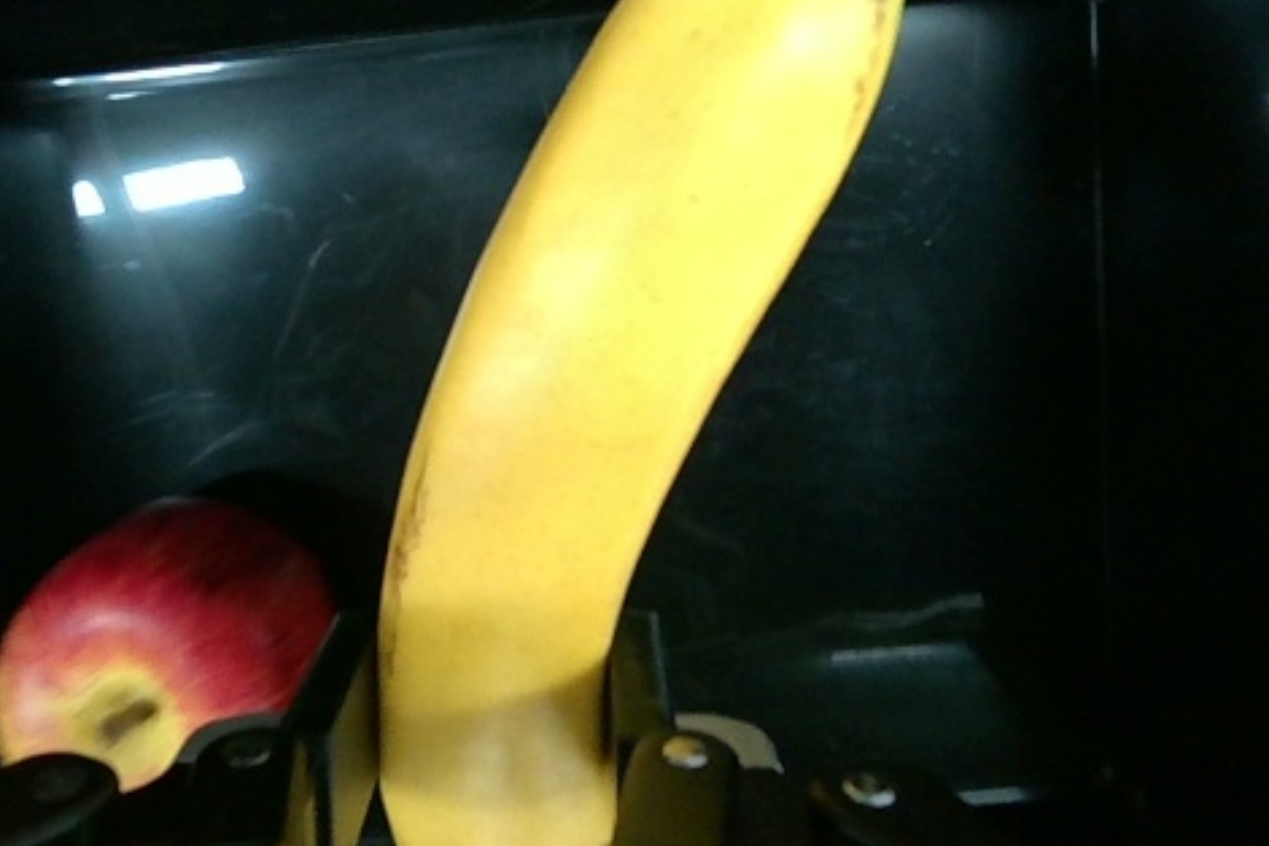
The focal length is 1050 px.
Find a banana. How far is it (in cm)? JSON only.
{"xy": [696, 146], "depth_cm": 12.0}
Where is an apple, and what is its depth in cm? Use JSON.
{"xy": [187, 618], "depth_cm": 21.5}
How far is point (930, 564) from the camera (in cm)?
27.1
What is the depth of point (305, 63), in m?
0.257
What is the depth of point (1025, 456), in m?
0.266
